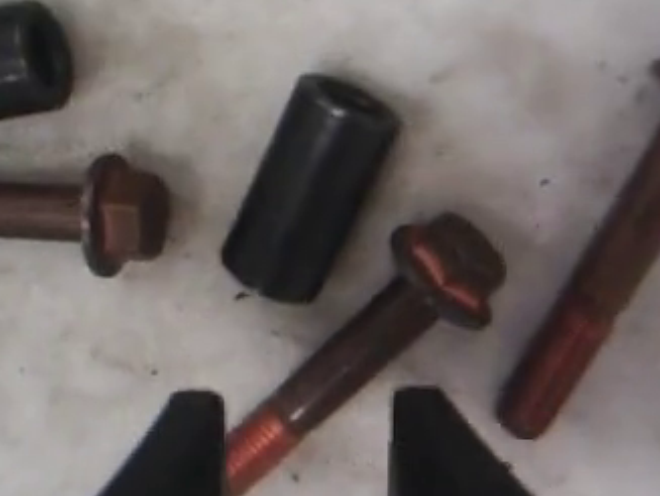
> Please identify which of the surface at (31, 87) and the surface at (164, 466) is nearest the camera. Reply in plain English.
The surface at (164, 466), it seems.
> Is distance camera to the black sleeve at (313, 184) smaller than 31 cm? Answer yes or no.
yes
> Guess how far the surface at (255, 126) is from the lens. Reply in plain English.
It's about 16.3 cm away.
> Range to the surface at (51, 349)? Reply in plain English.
I'd estimate 18.1 cm.
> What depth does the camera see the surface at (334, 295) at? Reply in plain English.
Estimated at 17.3 cm.
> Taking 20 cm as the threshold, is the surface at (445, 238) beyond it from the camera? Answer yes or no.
no
